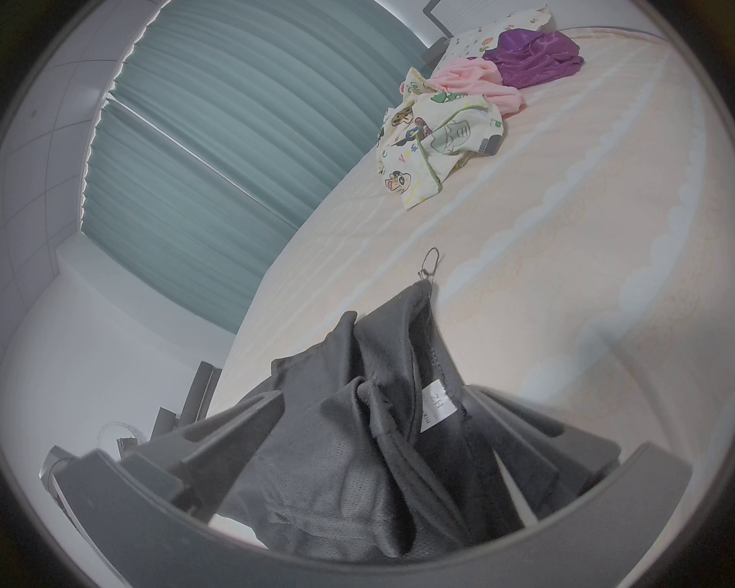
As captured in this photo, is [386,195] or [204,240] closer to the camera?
[386,195]

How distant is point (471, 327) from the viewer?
3.88 inches

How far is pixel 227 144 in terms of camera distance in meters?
1.020

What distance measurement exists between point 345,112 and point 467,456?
5.448ft

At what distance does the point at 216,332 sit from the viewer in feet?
6.465

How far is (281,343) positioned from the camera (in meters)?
0.302

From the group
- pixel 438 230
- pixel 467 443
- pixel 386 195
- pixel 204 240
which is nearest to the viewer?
pixel 467 443

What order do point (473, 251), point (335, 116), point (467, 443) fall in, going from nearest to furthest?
1. point (467, 443)
2. point (473, 251)
3. point (335, 116)

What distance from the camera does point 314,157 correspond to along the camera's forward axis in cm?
123.3

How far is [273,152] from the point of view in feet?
3.783

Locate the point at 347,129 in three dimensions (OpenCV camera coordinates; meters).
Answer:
(-0.143, -1.148, 1.145)

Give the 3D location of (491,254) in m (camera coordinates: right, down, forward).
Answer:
(0.077, -0.024, 0.111)

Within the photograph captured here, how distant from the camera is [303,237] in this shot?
75.7cm

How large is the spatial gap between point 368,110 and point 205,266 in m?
1.910

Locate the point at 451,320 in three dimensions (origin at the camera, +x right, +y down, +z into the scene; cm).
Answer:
(4.9, 1.6, 11.0)

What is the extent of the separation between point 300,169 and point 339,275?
1.411 m

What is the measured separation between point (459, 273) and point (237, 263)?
199.5cm

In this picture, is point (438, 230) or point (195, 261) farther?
point (195, 261)

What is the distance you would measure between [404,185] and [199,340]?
2563mm

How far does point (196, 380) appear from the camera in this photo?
152.7 cm

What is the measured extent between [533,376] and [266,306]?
2.138 feet

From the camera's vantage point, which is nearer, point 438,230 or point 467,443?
point 467,443

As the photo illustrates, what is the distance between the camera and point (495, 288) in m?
0.099
